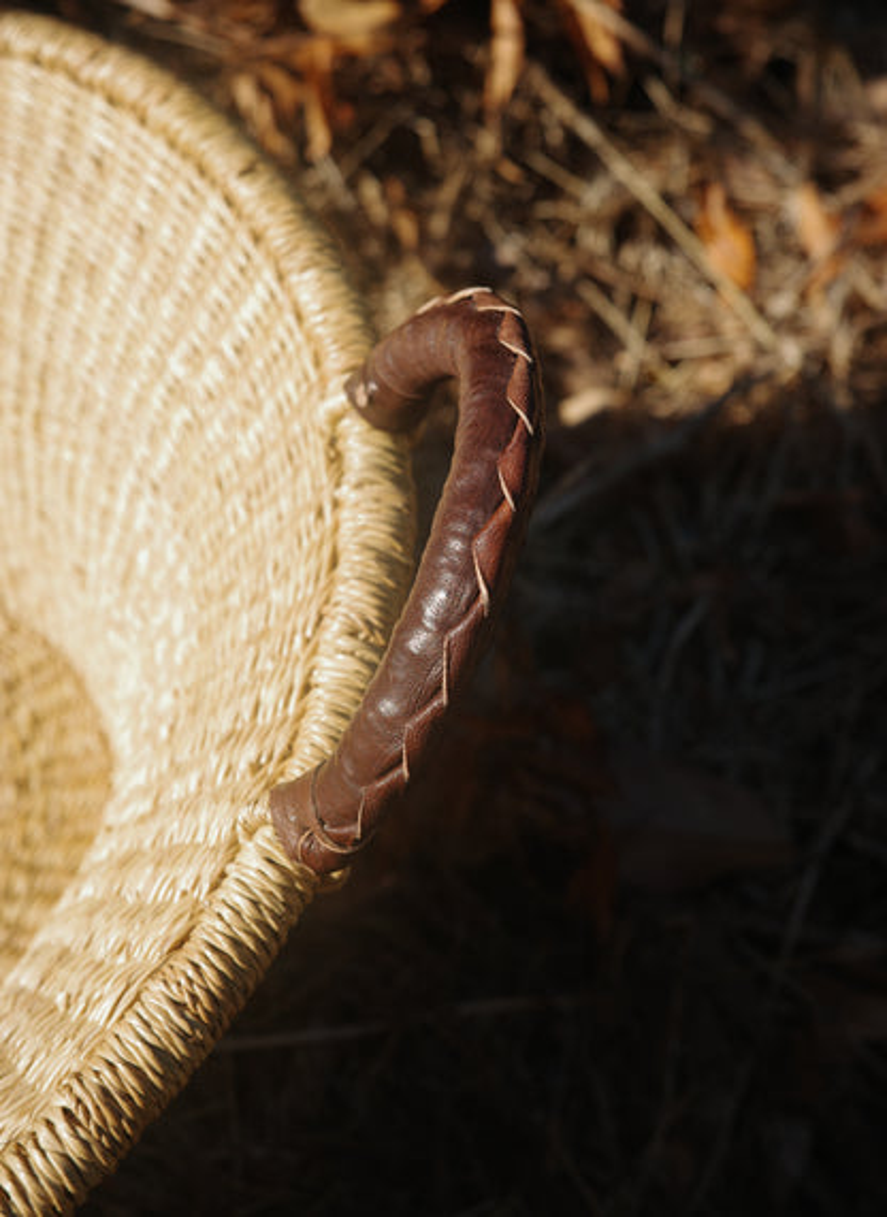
[request] In three-dimensional space, how far apart are the spot at [839, 700] and the brown leather wrap @ [442, 570]?
[reply] 27.2 cm
[request] Could you estimate how far the brown leather wrap @ [442, 570] is from the camera?
[reply] 33.2 cm
[request] Estimate how far the spot at [126, 71] lies from the fallen leaf @ [685, 825] in the physical scene.
[reply] 28.0 cm
